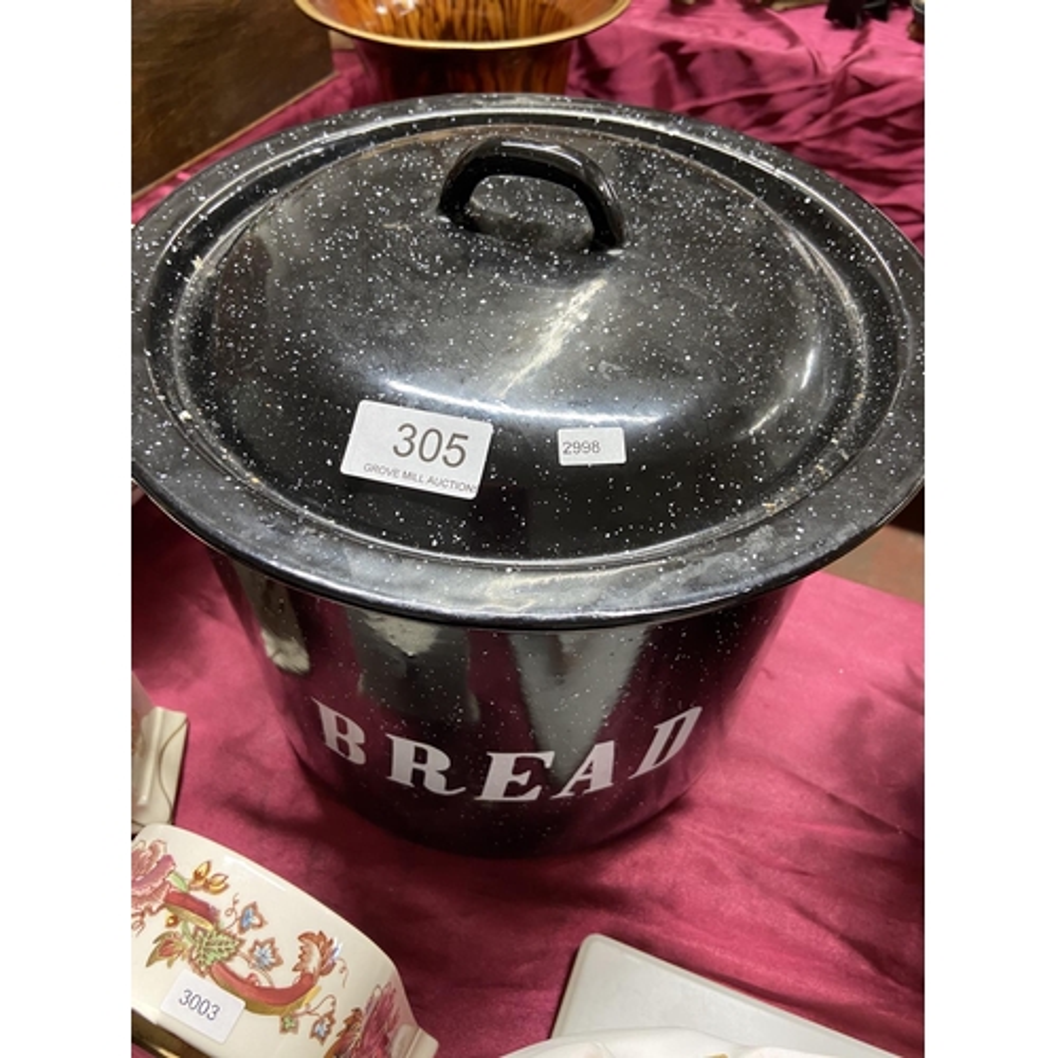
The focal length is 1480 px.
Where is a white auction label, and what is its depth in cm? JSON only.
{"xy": [417, 449], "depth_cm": 56.8}
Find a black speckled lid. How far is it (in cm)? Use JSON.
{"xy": [527, 362], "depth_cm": 57.5}
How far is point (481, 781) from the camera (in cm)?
66.7
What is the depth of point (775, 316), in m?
0.613
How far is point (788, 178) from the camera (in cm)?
72.7
